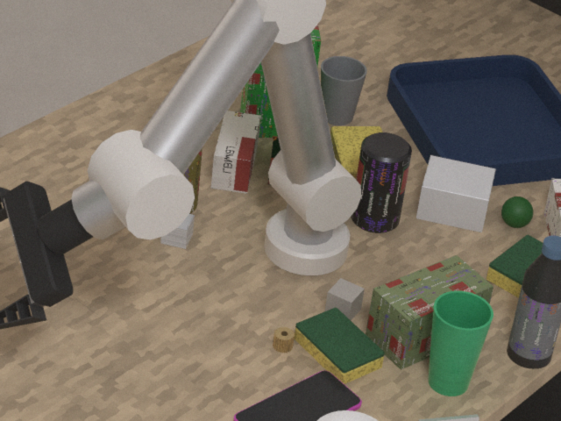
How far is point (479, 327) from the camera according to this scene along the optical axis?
1991 millimetres

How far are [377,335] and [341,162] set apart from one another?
1.095 feet

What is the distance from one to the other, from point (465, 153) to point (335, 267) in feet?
1.134

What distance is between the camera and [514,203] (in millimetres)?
2317

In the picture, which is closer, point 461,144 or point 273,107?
point 273,107

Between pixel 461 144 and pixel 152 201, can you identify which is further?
pixel 461 144

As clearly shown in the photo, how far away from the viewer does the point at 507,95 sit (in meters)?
2.599

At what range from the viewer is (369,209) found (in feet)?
7.466

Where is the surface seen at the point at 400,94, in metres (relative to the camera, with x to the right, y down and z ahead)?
(0.173, -0.168, 2.512)

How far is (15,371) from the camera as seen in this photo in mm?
2022

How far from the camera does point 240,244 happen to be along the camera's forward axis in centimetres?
225.4

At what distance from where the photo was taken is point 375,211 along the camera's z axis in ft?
7.464

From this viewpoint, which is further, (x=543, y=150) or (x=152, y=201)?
(x=543, y=150)

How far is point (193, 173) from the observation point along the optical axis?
7.361 feet

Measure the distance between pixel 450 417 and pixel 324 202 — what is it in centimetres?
31.5

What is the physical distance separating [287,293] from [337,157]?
0.277m

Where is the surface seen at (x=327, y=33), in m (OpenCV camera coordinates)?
(0.073, -0.274, 2.694)
